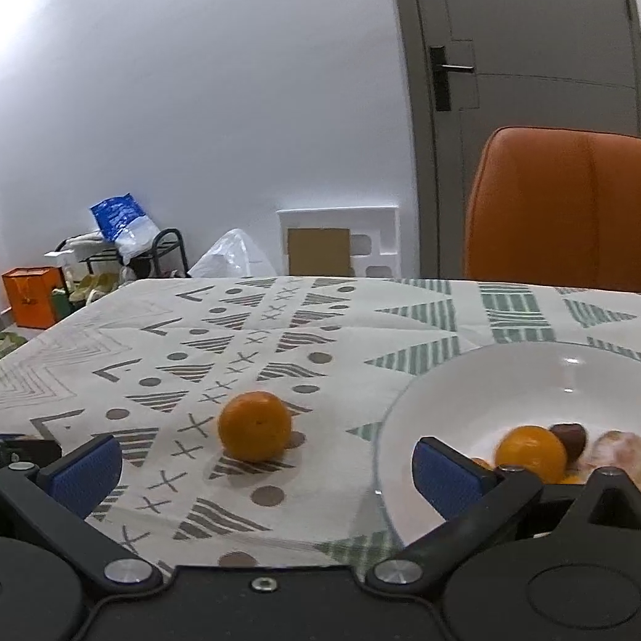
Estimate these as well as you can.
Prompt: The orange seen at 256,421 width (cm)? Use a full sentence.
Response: From the image, the width of the orange seen at 256,421 is estimated at 4 centimetres.

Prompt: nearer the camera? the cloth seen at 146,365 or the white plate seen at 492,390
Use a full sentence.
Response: When the cloth seen at 146,365 and the white plate seen at 492,390 are compared by distance to the camera, the closer is the white plate.

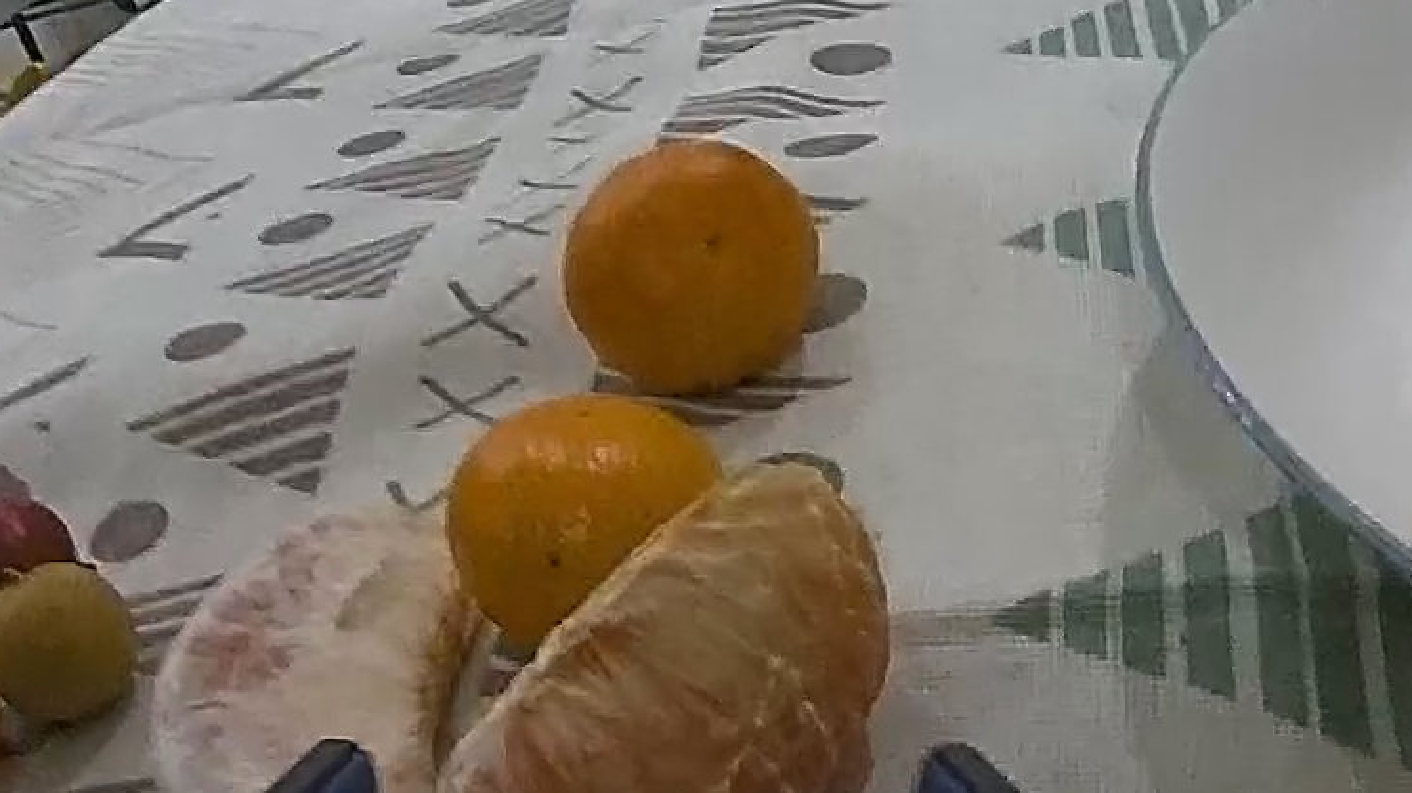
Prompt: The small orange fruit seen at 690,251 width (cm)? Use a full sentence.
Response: From the image, the width of the small orange fruit seen at 690,251 is estimated at 4 centimetres.

